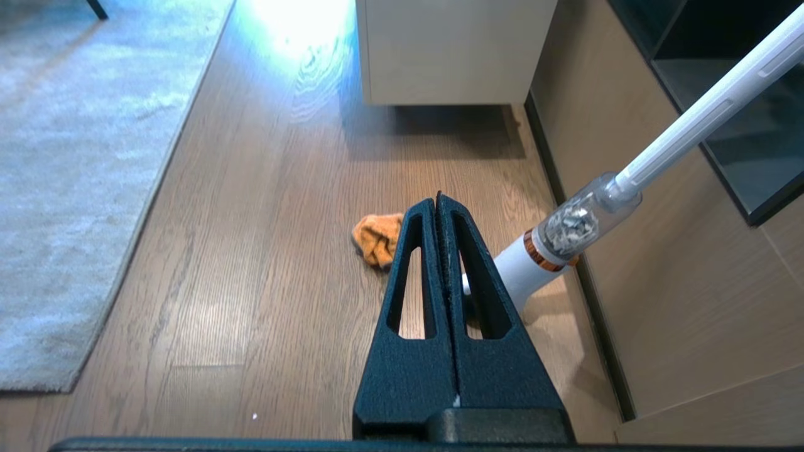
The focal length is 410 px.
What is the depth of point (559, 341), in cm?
72.7
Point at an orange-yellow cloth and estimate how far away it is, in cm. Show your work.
Position in the image: (375, 233)
Edge pixels: (368, 263), (380, 215)
Span in pixels = √((380 − 368)² + (263 − 215)²) = 49 px
Actual span ≈ 9.6 cm
Distance = focal length × actual span / span in pixels = 410 × 9.6 / 49 = 80.3 cm
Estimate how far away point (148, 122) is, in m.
1.033
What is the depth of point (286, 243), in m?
0.840
